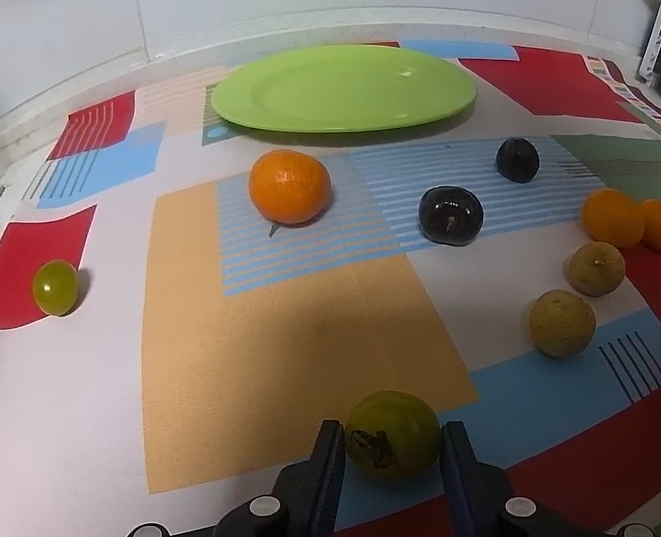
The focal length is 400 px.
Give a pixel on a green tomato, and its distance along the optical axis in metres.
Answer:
[394,435], 0.100 metres

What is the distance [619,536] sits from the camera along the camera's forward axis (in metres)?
0.048

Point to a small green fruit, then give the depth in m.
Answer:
(54,288), 0.166 m

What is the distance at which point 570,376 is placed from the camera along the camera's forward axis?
0.132 meters

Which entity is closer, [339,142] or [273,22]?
[339,142]

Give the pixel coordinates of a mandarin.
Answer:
(288, 186)

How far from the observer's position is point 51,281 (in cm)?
16.6

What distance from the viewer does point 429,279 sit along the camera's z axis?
0.171m

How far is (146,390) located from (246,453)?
52 millimetres

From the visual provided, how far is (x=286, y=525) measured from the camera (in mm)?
68

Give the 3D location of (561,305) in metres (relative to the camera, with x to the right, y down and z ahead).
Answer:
(0.085, 0.012, 0.129)

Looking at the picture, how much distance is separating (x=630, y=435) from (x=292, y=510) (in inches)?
5.15

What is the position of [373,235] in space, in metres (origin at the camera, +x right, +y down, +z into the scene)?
(0.021, -0.016, 0.194)

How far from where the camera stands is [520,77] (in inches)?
14.62

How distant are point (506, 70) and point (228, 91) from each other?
0.300 meters

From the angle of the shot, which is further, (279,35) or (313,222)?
(279,35)

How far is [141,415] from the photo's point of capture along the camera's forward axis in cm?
13.6

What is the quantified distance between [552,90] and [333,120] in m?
0.260

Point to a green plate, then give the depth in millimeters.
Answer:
[342, 88], 323 millimeters

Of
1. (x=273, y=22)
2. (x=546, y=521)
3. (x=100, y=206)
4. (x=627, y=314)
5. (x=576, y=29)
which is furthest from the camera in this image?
(x=576, y=29)

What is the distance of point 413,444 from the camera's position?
100 mm
